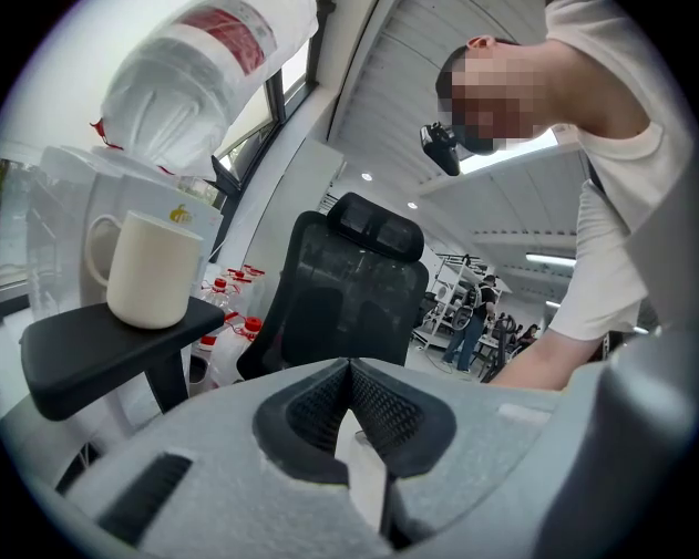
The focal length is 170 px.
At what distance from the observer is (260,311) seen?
1501 mm

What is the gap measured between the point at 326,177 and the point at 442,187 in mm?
2114

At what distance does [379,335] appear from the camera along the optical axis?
1.647 feet

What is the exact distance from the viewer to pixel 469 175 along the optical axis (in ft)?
5.537

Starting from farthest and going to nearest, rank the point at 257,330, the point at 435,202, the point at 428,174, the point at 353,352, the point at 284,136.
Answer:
the point at 435,202, the point at 428,174, the point at 284,136, the point at 257,330, the point at 353,352

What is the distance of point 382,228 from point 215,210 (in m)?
0.496

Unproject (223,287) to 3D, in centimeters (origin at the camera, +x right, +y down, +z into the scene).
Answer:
(-65.9, 4.2, 75.3)

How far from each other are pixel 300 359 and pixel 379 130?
2.943 metres

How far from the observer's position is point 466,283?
359.9cm

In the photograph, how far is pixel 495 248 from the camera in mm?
3294

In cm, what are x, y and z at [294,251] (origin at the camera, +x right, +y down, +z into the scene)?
(-16.7, -8.4, 48.6)

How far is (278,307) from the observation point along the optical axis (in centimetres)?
42.5

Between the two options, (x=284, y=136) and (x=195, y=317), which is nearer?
(x=195, y=317)

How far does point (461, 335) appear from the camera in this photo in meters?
2.566

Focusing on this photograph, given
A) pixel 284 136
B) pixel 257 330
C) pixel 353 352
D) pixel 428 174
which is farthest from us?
pixel 428 174

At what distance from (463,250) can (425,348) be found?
9.162 ft

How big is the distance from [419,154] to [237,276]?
2884mm

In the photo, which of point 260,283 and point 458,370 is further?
point 458,370

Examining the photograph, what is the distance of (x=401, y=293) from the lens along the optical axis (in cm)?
56.2

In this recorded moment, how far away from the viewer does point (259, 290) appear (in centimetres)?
135.1

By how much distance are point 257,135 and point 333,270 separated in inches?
64.00

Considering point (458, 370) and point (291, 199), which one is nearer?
point (291, 199)

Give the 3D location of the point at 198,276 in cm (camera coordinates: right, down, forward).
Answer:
(-32.9, -0.6, 29.3)
